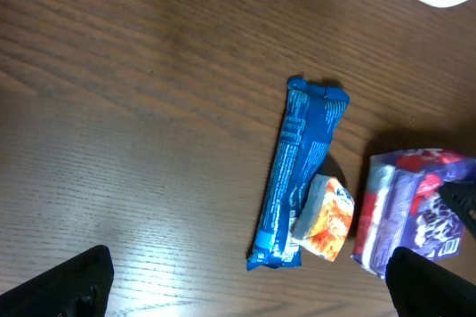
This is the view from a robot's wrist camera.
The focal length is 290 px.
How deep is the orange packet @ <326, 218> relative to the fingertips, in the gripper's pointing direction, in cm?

15.2 cm ahead.

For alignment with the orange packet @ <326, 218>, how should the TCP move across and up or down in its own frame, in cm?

The gripper should go 7.5 cm to the right and 9.7 cm down.

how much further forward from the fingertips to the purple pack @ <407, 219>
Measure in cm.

Around 16.0 cm to go.

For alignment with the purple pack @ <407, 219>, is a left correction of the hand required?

No.

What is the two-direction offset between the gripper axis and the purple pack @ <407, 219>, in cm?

To line the gripper up with the purple pack @ <407, 219> in its own frame, it should move 15.8 cm to the right and 10.5 cm down.

